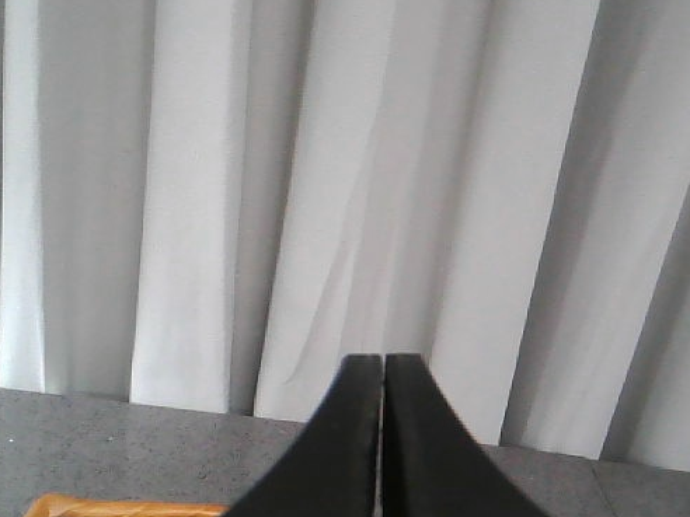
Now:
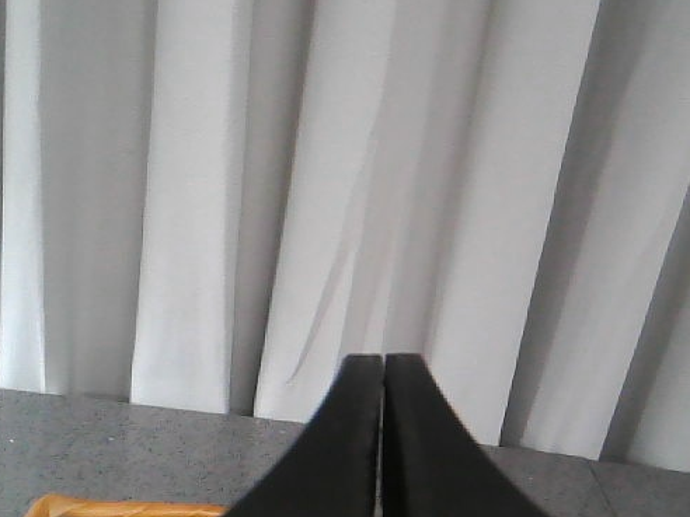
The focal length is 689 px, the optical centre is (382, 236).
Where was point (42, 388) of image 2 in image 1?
[42, 388]
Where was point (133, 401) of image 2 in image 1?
[133, 400]
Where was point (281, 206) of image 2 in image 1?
[281, 206]
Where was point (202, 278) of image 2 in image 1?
[202, 277]
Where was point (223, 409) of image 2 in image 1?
[223, 409]
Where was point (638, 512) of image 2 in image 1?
[639, 511]
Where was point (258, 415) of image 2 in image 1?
[259, 415]
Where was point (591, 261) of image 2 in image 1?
[591, 260]
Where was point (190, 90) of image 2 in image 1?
[189, 89]
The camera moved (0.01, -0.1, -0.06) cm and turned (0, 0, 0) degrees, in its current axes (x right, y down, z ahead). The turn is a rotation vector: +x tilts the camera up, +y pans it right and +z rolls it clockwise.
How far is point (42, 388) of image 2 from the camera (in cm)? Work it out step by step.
Same point in image 1: (42, 388)
Lens distortion: small
Without the rotation = (42, 388) rotated by (0, 0, 0) degrees = (42, 388)
Disparity in x = 42 − 42 = 0 px, too small to triangulate
Depth ≈ 73.0 cm
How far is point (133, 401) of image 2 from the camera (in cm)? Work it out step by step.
Same point in image 1: (133, 400)
Lens distortion: small
Without the rotation = (133, 400) rotated by (0, 0, 0) degrees = (133, 400)
Disparity in y = 400 − 401 = -1 px, too small to triangulate
Depth ≈ 75.2 cm
